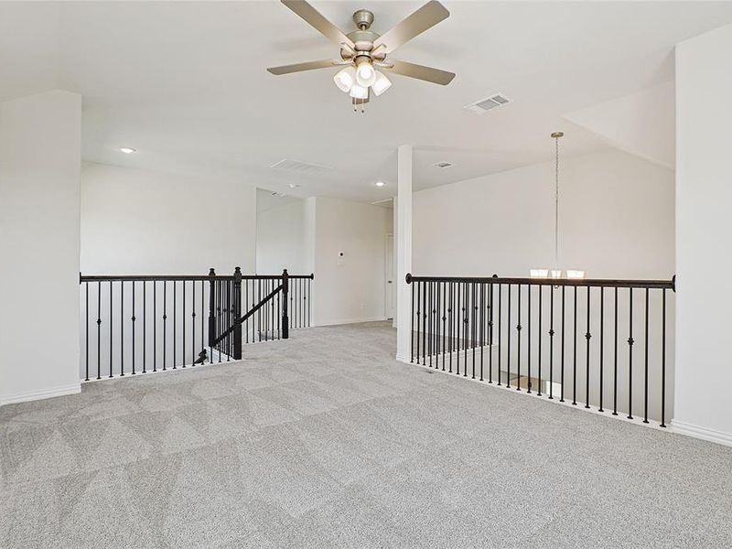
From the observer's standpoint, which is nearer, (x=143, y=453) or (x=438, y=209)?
(x=143, y=453)

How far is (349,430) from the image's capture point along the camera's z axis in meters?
2.64

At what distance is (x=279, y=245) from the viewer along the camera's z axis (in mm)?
9499

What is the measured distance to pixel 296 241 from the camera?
884 centimetres

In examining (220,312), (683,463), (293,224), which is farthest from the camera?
(293,224)

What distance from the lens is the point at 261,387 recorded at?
3.63 meters

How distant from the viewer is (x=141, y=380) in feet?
12.7

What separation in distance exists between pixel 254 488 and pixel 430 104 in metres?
3.38

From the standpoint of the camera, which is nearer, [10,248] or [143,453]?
[143,453]

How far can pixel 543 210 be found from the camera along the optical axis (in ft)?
18.7

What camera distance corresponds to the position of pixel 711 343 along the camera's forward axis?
2.44 m

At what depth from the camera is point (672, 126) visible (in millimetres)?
3411

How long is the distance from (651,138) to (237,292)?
16.0 feet

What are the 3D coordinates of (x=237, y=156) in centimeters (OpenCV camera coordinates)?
(-179, -164, 547)

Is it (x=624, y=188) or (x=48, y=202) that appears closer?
(x=48, y=202)

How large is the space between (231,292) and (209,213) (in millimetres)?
2315

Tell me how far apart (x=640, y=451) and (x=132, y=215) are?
6.92 meters

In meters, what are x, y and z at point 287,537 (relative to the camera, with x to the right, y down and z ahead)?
(-0.32, 1.07, 1.58)

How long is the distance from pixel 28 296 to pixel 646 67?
526cm

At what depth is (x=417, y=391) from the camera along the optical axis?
3528 millimetres

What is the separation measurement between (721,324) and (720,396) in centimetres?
46

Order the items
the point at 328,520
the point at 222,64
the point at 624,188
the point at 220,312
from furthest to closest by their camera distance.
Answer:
the point at 220,312
the point at 624,188
the point at 222,64
the point at 328,520

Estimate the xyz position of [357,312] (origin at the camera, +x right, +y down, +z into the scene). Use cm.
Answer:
(-19, 84, 867)
